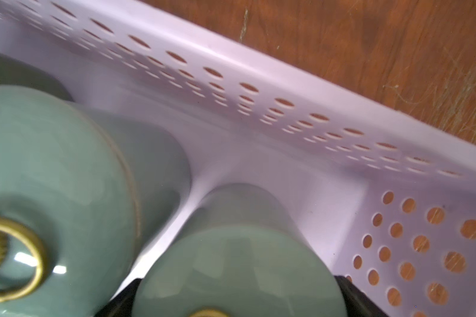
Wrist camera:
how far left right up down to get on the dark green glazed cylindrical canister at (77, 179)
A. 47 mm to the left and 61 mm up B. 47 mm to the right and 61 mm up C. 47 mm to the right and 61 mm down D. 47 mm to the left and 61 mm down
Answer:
A
